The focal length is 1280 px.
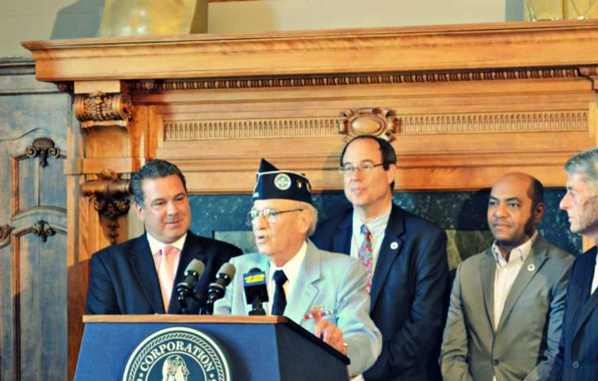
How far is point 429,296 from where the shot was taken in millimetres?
4738

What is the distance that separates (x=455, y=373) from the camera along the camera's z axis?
184 inches

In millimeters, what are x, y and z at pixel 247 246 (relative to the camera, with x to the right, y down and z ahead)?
(-221, 239, 5469)

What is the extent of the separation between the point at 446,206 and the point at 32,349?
2025 mm

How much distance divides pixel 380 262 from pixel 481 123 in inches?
33.3

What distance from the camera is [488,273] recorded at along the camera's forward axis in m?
4.74

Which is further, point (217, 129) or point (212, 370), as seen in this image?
point (217, 129)

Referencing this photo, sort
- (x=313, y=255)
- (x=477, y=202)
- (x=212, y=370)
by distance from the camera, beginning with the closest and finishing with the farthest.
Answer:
(x=212, y=370) < (x=313, y=255) < (x=477, y=202)

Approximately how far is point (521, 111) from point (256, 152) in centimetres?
112

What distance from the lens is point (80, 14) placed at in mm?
6007

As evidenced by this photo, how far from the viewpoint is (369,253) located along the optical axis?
4.82 metres

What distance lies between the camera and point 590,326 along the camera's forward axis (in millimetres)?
4238

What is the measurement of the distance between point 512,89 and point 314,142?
2.76 ft

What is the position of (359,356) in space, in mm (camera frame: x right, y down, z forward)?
(183, 502, 3853)

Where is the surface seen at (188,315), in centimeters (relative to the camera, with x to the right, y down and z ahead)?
(-27, 31, 313)

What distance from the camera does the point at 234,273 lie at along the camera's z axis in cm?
332

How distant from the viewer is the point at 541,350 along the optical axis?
4.60 m

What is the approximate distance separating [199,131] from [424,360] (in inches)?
57.0

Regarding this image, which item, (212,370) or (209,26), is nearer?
(212,370)

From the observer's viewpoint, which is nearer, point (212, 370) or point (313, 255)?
point (212, 370)

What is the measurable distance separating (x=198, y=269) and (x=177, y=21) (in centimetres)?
226

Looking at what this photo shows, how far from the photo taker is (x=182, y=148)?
5.46 metres

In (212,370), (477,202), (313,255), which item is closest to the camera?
(212,370)
